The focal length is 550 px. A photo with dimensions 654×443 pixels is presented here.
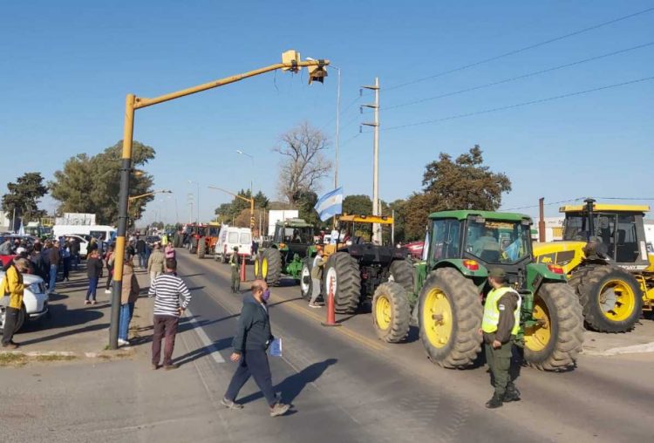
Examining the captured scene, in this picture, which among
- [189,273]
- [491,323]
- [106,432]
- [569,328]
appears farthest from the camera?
[189,273]

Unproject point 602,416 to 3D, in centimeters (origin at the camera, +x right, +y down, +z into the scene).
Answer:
(328, 231, 652)

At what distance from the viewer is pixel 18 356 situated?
8930 millimetres

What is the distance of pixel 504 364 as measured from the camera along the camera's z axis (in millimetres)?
6828

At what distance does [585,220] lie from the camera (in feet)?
50.0

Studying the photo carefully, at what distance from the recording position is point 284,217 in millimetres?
49688

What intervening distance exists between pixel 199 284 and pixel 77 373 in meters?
14.2

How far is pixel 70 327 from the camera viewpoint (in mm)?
11875

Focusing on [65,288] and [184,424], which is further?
[65,288]

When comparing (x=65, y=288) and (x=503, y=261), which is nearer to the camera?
(x=503, y=261)

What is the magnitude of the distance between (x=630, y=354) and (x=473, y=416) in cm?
576

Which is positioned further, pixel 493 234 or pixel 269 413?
pixel 493 234

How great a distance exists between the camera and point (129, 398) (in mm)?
7016

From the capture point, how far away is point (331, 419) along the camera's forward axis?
20.7ft

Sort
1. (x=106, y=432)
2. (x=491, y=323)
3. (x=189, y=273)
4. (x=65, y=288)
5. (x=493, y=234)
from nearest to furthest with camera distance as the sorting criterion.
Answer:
(x=106, y=432), (x=491, y=323), (x=493, y=234), (x=65, y=288), (x=189, y=273)

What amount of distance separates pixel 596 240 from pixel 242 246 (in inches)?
945

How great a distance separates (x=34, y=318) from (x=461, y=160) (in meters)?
39.5

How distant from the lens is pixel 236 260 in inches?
756

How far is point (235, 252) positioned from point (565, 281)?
1245 cm

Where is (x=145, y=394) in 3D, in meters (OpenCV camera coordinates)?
(-2.38, 2.26, 7.18)

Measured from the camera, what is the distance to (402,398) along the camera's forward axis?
7.11 metres

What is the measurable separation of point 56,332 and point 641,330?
1321 centimetres

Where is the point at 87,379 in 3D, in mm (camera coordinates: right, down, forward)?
(-3430, 2268, 7863)
